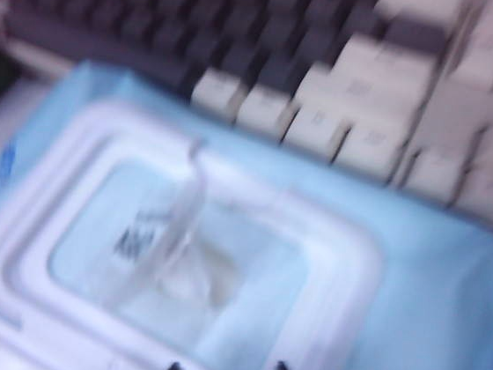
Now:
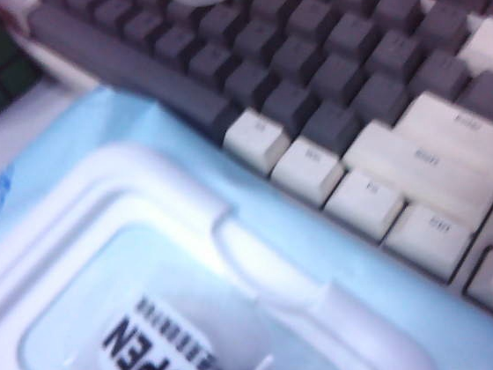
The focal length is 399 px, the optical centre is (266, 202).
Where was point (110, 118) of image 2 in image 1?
[91, 89]
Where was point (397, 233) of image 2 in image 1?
[344, 151]
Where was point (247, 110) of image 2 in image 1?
[209, 68]
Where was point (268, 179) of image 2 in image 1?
[233, 123]
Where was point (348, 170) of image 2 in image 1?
[299, 107]
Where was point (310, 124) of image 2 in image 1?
[263, 73]
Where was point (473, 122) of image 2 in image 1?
[395, 53]
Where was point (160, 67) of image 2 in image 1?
[128, 45]
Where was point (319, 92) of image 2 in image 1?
[267, 46]
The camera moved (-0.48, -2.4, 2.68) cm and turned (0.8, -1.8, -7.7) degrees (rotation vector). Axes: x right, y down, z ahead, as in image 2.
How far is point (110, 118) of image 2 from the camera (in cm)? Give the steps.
In image 1: (91, 89)
Lens distortion: small
Without the rotation = (91, 89) rotated by (-0.8, 1.8, 7.7) degrees = (122, 75)
Shift in y = 75 - 118 = -43 px
Pixels from centre = 75 - 202 = -127 px
Depth = (focal length * move down - pixels from centre * move ahead) / shift = (399 * (-2.4) - (-127) * 2.68) / (-43) = (-957.6 - (-340.36)) / (-43) = -617.24 / (-43) = 14.4 cm
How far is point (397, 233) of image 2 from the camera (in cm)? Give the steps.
In image 1: (344, 151)
Lens distortion: small
Without the rotation = (344, 151) rotated by (-0.8, 1.8, 7.7) degrees = (363, 168)
Shift in y = 168 - 233 = -65 px
Pixels from centre = 168 - 202 = -34 px
Depth = (focal length * move down - pixels from centre * move ahead) / shift = (399 * (-2.4) - (-34) * 2.68) / (-65) = (-957.6 - (-91.12)) / (-65) = -866.48 / (-65) = 13.3 cm
